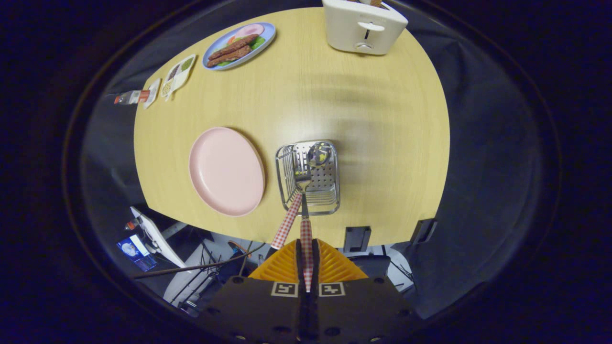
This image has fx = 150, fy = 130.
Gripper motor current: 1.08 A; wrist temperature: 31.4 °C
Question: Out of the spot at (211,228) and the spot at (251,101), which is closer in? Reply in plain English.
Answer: The spot at (251,101) is closer.

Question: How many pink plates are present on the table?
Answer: One pink plate

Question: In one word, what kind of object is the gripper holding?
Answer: Utensil

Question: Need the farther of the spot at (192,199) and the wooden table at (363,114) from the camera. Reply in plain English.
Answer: Probably the spot at (192,199).

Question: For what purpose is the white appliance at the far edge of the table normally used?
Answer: Toasting bread

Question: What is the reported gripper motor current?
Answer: 1.08 A

